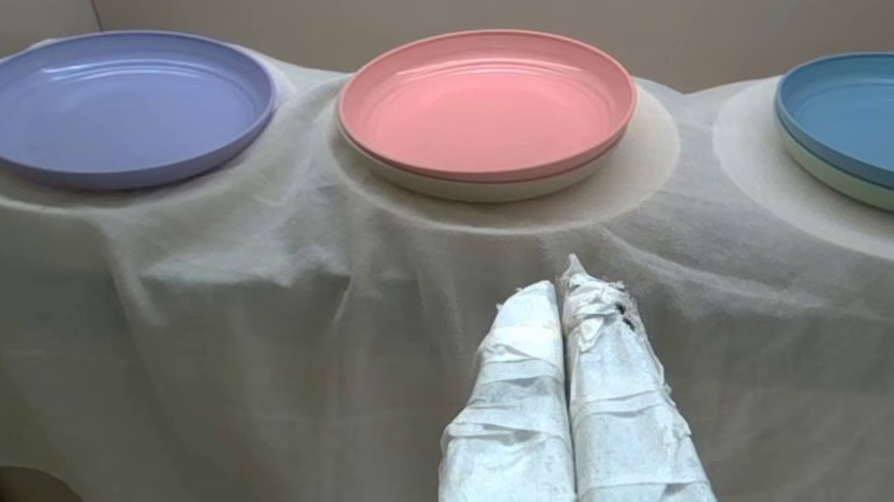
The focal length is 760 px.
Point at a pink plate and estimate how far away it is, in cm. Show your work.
Pixel: (481, 105)
Edge pixels: (339, 106), (634, 106)
Apparent size = 634 - 339 = 295 px
Physical size: about 19.7 cm
Depth = focal length * physical size / apparent size = 760 * 19.7 / 295 = 50.8 cm
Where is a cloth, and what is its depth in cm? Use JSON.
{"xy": [194, 342], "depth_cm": 46.6}
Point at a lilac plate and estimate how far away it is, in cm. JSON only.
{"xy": [126, 107], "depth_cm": 53.5}
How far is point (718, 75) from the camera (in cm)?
70.0
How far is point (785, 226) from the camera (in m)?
0.464
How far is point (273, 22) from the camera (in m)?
0.698
